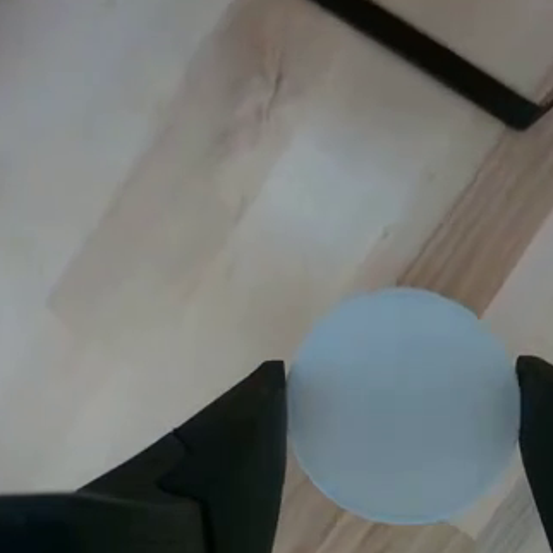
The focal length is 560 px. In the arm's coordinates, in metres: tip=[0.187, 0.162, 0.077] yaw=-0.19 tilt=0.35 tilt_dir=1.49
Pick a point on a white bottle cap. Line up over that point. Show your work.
White bottle cap: pixel (402, 426)
Going straight down, the gripper lands at: (397, 387)
Error right in the image ≈ 0.000 m
Error up in the image ≈ -0.006 m
Image right, in the arm's axes = (cos(yaw), sin(yaw)) = (cos(-0.19), sin(-0.19)) = (0.982, -0.189)
Image up, in the arm's axes = (-sin(yaw), cos(yaw)) = (0.189, 0.982)
Move = error right × image right + error up × image up = 0.000 × (0.982, -0.189) + (-0.006) × (0.189, 0.982) = (-0.001, -0.006) m
New position = tip + move = (0.187, 0.162) + (-0.001, -0.006) = (0.186, 0.156) m
Distance to move = √((-0.001)² + (-0.006)²) = 0.006 m
Lined up to begin with (within 0.02 m)? 0.006 < 0.02, so yes
